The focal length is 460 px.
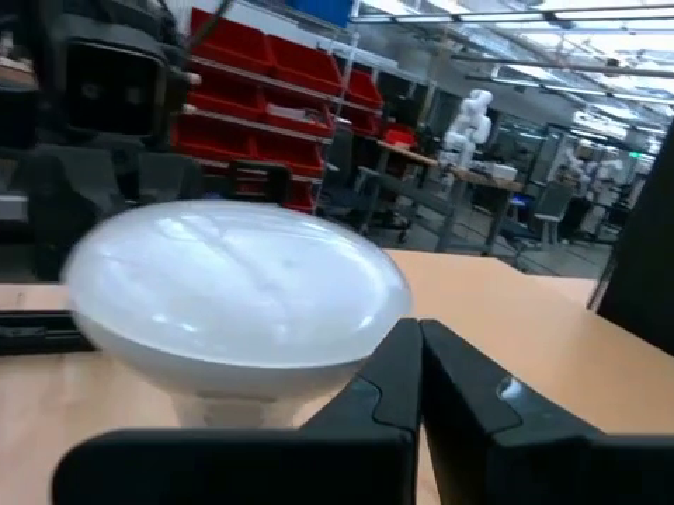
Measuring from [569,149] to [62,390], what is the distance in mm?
5708

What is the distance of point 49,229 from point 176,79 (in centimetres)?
9.8

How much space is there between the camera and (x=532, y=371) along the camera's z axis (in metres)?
0.78

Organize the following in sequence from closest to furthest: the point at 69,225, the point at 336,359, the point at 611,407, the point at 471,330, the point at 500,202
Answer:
the point at 336,359 < the point at 69,225 < the point at 611,407 < the point at 471,330 < the point at 500,202

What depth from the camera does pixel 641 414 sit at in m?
0.74

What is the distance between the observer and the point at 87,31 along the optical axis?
216mm

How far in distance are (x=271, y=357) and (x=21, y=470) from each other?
42.9 cm

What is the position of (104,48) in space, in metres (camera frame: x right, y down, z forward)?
(-0.106, -0.094, 0.217)

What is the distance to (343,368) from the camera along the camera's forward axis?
109mm

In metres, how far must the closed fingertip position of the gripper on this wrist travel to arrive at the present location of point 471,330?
0.83

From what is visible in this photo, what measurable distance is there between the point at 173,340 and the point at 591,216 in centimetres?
596.5

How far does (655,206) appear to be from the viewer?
1115 millimetres

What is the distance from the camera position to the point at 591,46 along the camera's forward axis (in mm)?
4948

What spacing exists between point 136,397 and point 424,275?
0.76 metres

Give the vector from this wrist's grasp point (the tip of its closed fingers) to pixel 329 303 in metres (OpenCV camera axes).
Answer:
(-0.021, -0.006, 0.005)

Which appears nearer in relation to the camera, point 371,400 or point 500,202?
point 371,400

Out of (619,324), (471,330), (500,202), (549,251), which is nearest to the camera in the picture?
(471,330)

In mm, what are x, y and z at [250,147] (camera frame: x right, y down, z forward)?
(-583, -716, 3166)

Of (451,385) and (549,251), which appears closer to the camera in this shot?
(451,385)

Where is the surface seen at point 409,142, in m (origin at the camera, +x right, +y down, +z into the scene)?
(0.620, -0.935, 3.816)

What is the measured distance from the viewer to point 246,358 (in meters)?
0.10

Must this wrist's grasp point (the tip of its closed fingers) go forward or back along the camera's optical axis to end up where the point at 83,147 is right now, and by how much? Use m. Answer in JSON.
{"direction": "forward", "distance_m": 0.098}

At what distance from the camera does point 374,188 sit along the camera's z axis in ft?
12.62

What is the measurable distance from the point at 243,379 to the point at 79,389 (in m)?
0.50

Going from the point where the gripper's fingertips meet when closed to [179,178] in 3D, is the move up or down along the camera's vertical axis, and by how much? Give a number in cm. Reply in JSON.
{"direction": "up", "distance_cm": 5.4}

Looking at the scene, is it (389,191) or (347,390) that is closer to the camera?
(347,390)

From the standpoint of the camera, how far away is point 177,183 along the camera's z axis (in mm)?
217
